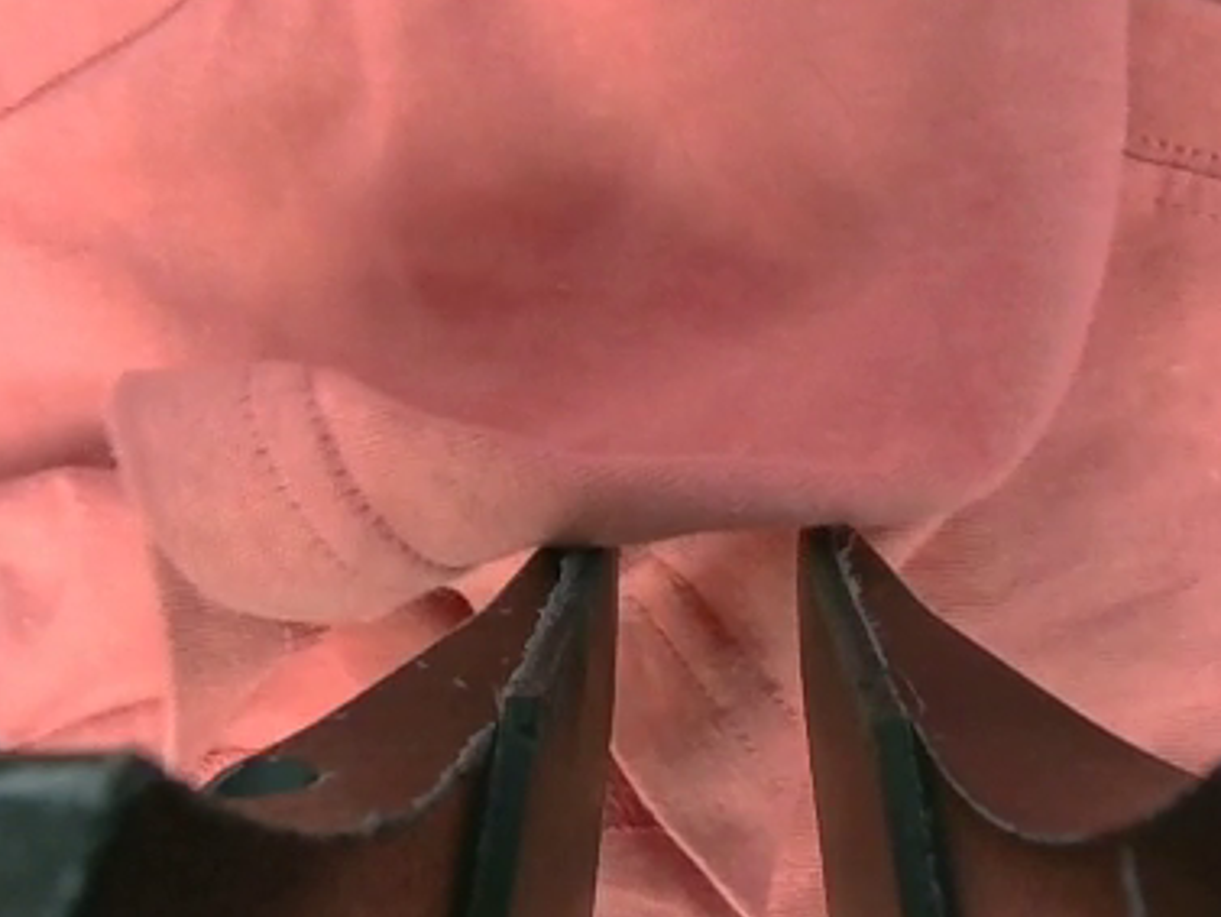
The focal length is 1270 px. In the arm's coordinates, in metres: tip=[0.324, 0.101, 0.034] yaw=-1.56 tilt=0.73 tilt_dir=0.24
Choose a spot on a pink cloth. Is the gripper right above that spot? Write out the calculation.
Pink cloth: pixel (364, 92)
Going straight down, the gripper lands at: (703, 545)
Offset right in the picture ≈ -0.043 m
Offset up in the picture ≈ 0.053 m
Picture right, in the arm's axes = (cos(yaw), sin(yaw)) = (cos(-1.56), sin(-1.56)) = (0.011, -1.000)
Picture up, in the arm's axes = (-sin(yaw), cos(yaw)) = (1.000, 0.011)
Move = offset right × picture right + offset up × picture up = -0.043 × (0.011, -1.000) + 0.053 × (1.000, 0.011) = (0.053, 0.044) m
Target = tip + move = (0.324, 0.101) + (0.053, 0.044) = (0.377, 0.145) m
Distance to move = √(0.053² + 0.044²) = 0.069 m
Lined up (within 0.02 m)? 0.069 ≥ 0.02, so no
